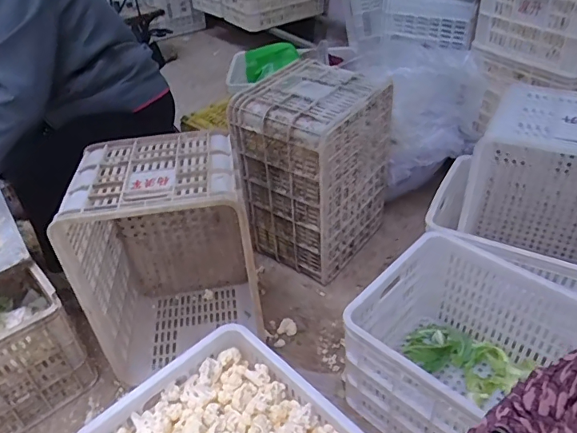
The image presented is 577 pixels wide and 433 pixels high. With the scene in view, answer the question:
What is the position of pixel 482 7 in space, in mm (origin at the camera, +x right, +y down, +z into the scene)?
(744, -803, 1797)

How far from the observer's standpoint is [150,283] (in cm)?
138.4

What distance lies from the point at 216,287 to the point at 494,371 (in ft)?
2.580

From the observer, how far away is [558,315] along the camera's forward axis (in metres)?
1.030

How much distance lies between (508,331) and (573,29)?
83.4cm

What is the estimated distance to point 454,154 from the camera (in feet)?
4.982

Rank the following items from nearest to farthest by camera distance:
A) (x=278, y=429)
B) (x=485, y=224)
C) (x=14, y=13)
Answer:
(x=278, y=429) < (x=14, y=13) < (x=485, y=224)

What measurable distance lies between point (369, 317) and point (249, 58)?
1713 millimetres

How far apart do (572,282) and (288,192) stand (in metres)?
0.693

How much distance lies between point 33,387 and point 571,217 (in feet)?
4.758

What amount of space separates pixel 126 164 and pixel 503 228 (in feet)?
3.572

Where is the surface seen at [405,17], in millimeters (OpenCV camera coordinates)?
(484, -824, 1933)

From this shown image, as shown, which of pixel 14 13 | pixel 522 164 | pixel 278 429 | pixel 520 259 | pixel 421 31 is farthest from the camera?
pixel 421 31

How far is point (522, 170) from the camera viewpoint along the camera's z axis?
130.0 centimetres

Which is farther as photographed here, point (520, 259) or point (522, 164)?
point (522, 164)

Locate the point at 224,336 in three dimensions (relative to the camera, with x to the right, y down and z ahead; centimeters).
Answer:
(-12.9, 24.0, 93.5)

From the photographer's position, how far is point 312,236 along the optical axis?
1305 millimetres

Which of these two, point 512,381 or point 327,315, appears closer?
point 512,381

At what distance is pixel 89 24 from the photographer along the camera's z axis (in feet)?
4.361

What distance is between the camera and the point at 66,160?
143.0cm

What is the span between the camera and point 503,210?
4.555 ft

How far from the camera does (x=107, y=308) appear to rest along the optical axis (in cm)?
108.4
